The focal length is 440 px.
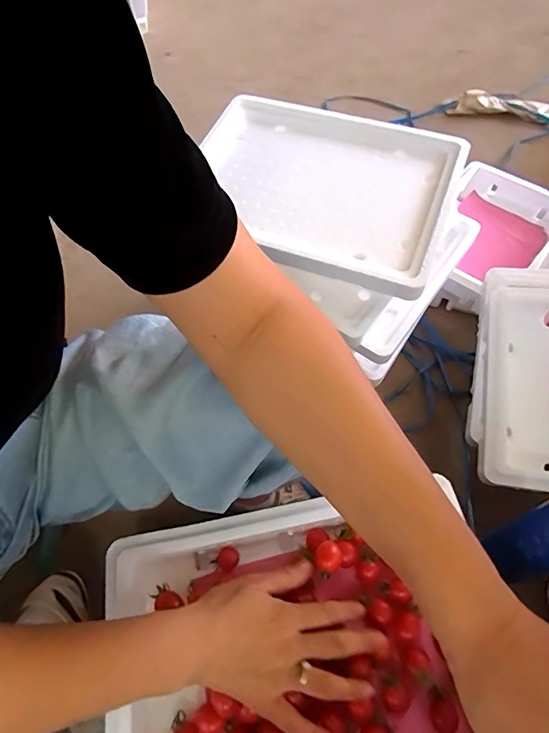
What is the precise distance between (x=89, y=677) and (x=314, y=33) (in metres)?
1.868

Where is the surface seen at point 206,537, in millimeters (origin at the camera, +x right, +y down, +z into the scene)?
(-67, 169, 430)

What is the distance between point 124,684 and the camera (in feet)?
0.988

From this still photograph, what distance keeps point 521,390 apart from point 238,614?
1.525 feet

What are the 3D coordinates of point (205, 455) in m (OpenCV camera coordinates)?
(-0.057, 0.075, 0.365)

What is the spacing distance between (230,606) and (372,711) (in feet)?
0.500

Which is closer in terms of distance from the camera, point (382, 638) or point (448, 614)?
point (448, 614)

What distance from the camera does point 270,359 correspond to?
0.882 feet

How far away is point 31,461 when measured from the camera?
15.59 inches

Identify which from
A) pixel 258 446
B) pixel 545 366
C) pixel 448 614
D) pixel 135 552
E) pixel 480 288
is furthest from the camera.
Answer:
pixel 480 288

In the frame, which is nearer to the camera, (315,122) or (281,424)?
(281,424)

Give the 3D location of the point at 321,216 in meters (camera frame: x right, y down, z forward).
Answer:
(0.062, -0.196, 0.568)

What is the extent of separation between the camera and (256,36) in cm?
166.2

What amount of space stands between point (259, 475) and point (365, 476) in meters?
0.197

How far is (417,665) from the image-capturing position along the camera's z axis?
0.383 meters

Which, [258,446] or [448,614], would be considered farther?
[258,446]

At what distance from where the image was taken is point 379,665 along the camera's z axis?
397 mm

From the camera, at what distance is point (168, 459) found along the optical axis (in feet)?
1.220

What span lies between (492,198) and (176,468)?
976mm

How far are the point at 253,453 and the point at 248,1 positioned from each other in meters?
2.005

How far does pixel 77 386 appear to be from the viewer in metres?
0.387

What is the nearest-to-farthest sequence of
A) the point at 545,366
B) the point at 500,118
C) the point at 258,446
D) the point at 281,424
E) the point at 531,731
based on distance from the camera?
the point at 531,731
the point at 281,424
the point at 258,446
the point at 545,366
the point at 500,118

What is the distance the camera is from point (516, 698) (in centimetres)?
18.5
